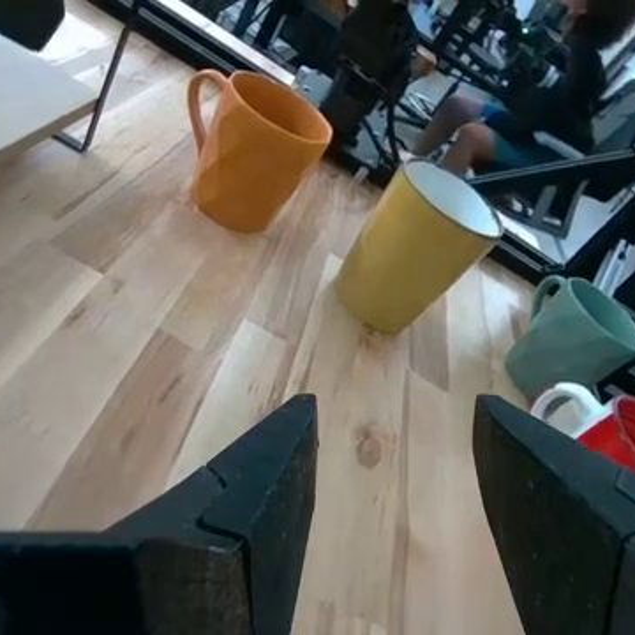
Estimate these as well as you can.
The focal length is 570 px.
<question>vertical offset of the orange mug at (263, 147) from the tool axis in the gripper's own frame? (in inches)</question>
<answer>1.3 inches up</answer>
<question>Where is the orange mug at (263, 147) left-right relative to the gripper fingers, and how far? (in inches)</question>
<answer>2.9 inches left</answer>
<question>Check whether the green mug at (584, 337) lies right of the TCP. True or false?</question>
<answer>true</answer>
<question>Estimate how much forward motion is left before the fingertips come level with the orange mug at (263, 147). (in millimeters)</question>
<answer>334 millimeters</answer>
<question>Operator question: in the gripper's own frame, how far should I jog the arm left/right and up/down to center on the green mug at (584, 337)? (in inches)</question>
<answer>7.4 inches right, then 4.8 inches down</answer>
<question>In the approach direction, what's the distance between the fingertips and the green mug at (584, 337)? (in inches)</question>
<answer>14.1 inches</answer>
